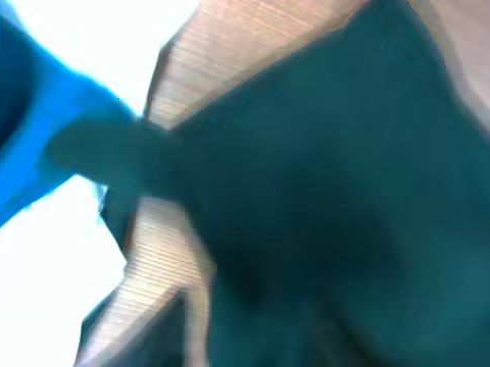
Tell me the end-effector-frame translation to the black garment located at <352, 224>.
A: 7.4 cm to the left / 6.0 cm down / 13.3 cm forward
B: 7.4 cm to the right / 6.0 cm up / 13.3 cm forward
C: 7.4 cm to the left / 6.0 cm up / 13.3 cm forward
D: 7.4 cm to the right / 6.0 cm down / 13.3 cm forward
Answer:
D
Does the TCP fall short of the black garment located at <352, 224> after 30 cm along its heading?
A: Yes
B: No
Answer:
B
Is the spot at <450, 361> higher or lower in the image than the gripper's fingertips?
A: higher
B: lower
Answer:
B
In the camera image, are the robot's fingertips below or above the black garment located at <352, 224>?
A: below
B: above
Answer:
A
